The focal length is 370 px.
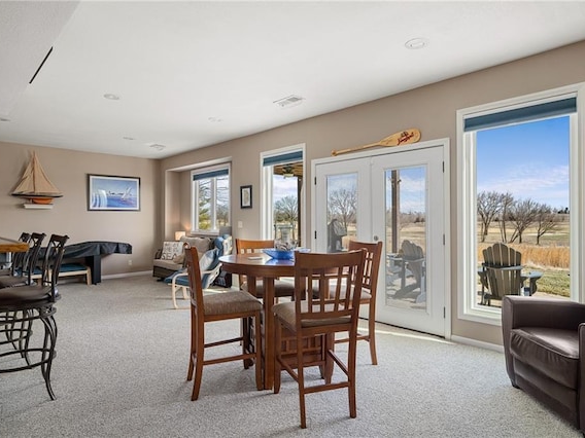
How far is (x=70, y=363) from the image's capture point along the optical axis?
3025mm

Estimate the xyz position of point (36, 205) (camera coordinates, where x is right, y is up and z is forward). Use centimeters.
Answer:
(-451, 25, 665)

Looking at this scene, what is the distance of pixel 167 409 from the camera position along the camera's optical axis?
2263mm

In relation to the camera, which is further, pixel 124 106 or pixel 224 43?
pixel 124 106

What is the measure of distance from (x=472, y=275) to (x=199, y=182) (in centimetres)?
585

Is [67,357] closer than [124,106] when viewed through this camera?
Yes

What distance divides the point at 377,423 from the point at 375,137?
2.94 meters

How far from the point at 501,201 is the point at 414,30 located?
6.09 feet

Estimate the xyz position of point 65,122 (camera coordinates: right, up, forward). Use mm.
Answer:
(-3086, 1309, 5118)

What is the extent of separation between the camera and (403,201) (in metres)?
3.91

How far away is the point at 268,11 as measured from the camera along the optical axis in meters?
2.38

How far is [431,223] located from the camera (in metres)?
3.68

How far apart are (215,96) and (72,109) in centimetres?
184

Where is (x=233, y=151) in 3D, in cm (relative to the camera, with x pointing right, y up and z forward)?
(-99, 113, 625)

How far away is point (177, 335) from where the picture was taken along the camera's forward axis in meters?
3.75

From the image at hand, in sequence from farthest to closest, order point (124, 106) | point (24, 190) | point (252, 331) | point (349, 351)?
1. point (24, 190)
2. point (124, 106)
3. point (252, 331)
4. point (349, 351)

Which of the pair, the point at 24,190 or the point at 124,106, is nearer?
the point at 124,106

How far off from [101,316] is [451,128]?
4.46 metres

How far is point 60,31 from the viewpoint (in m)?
2.30

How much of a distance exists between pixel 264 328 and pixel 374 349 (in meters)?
0.96

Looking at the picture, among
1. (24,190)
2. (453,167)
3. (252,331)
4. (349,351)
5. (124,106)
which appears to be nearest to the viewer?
(349,351)

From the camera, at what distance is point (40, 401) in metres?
2.38

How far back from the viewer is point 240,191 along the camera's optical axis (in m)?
6.09
